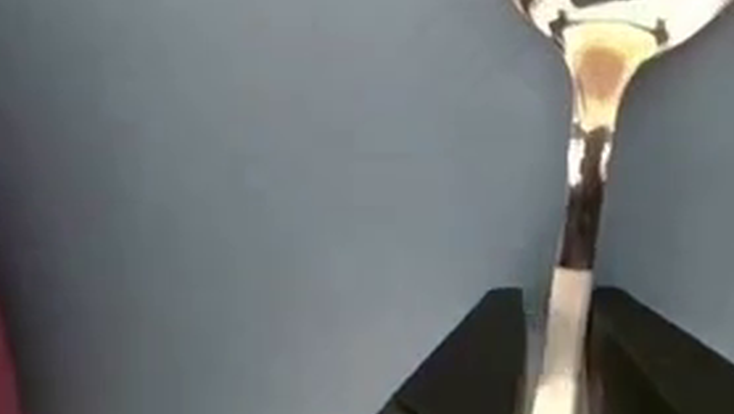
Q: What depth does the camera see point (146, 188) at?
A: 0.118 m
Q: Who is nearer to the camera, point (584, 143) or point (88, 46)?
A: point (584, 143)
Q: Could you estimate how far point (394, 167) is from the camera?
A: 0.106 m
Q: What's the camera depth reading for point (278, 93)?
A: 0.108 m
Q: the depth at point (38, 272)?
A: 0.126 m
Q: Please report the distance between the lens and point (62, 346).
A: 0.129 m
